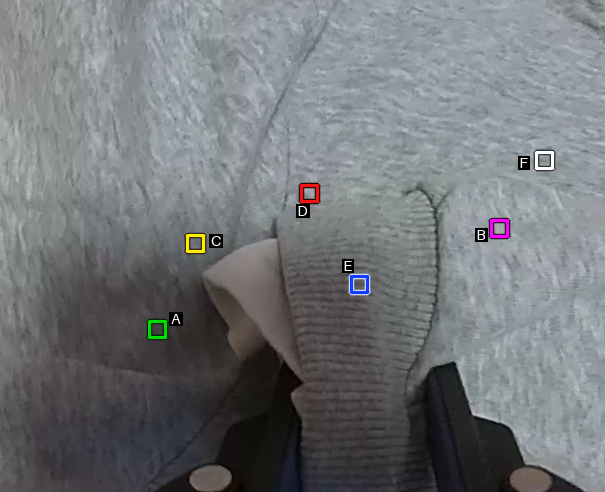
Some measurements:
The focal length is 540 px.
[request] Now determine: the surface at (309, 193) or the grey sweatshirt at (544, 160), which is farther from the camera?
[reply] The grey sweatshirt at (544, 160)
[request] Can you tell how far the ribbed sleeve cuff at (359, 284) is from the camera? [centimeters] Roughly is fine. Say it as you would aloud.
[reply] Eleven centimetres
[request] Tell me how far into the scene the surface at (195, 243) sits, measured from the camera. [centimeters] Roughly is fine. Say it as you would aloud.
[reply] Twelve centimetres
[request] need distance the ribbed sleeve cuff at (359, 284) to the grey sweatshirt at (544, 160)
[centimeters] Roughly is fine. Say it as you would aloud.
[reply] Nine centimetres
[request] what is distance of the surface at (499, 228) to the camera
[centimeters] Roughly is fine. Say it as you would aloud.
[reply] Twelve centimetres
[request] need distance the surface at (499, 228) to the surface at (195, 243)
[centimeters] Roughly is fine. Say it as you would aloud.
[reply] Seven centimetres
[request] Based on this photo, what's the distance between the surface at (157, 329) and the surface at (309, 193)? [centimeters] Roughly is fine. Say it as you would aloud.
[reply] Five centimetres
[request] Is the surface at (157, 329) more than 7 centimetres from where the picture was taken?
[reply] Yes
